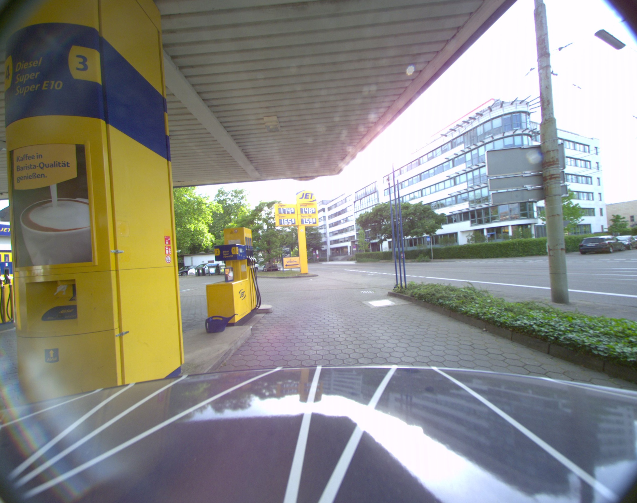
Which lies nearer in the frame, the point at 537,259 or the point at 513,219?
the point at 537,259

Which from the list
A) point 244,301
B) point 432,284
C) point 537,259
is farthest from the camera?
point 537,259

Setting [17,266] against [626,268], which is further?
[626,268]

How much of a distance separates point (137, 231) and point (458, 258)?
110 ft

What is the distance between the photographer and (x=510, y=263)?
19.7 metres

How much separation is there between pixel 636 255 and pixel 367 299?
25.3 meters

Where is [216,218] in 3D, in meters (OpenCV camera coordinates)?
(-25.95, -9.00, 56.48)

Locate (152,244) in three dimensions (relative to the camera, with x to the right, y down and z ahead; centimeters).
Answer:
(-185, -10, 247)

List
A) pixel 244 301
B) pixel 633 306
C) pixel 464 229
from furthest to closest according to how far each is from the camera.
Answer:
pixel 464 229
pixel 633 306
pixel 244 301

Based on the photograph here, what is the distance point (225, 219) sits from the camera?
187 feet

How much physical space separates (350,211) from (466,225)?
36739 millimetres

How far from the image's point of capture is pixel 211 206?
39288 mm

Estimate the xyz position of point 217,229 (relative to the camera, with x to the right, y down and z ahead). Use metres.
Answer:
(-26.53, -6.48, 58.19)

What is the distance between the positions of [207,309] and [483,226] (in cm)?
3993

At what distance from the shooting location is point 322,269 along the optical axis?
2926 cm

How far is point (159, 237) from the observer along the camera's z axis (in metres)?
2.57

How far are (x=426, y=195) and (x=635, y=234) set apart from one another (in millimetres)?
28707

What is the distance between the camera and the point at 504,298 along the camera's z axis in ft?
24.8

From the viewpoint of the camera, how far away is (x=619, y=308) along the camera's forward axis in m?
6.06

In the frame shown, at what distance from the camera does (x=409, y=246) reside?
47725 millimetres

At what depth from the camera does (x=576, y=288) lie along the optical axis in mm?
8411

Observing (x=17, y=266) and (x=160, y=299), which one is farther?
(x=160, y=299)

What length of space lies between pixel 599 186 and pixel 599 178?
5.50 ft
